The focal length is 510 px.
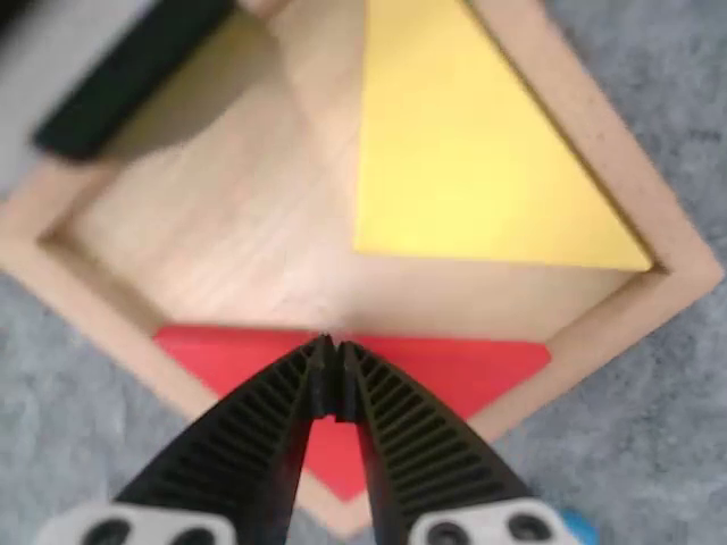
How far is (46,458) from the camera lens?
0.470 feet

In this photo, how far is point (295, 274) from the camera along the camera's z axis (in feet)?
0.414

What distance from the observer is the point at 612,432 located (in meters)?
0.148

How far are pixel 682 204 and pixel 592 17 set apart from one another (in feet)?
0.163

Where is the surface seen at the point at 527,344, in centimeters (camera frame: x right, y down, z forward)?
(4.0, 1.9, 13.5)

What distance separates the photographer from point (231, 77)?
0.109 metres

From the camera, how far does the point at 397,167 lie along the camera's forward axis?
11.4 centimetres

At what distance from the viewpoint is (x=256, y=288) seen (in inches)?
5.01

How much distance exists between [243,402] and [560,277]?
82 millimetres

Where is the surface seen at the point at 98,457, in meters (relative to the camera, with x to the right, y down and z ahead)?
(-0.077, 0.052, 0.144)

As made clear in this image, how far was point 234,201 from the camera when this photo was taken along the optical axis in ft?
0.389

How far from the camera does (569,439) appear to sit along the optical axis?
0.149 meters

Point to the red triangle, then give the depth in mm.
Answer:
[466,368], 132 mm

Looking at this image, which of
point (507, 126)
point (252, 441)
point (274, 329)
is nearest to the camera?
point (252, 441)

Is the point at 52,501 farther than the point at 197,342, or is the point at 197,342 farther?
the point at 52,501

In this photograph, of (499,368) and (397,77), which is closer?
(397,77)

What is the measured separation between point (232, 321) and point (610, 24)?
11.1 cm

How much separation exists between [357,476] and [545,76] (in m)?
0.111
